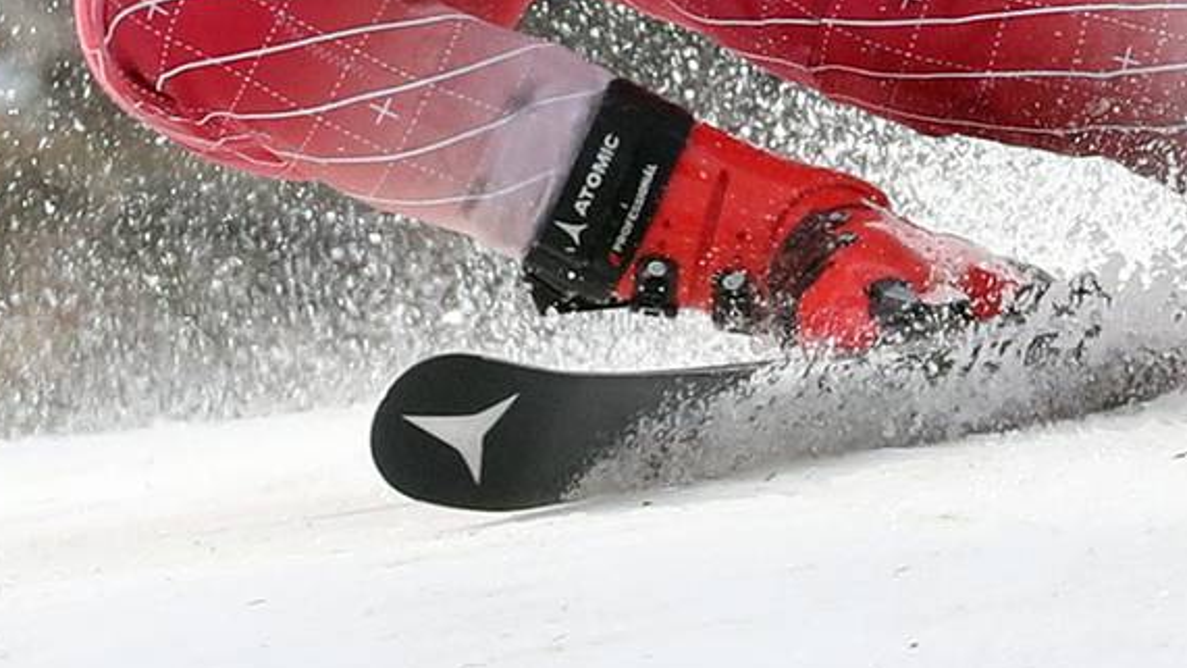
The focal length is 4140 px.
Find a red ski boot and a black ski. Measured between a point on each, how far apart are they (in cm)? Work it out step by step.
Red ski boot: at (749, 236), depth ~ 236.8 cm
Black ski: at (724, 415), depth ~ 229.4 cm
Difference in the image plane ~ 10.1 cm
Depth difference = 236.8 - 229.4 = 7.4 cm
Total distance = sqrt(difference in the image plane**2 + depth difference**2) = sqrt(10.1**2 + 7.4**2) = 12.5 cm
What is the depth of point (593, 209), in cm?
237.0
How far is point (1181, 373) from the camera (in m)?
2.375
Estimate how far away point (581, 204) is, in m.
2.370
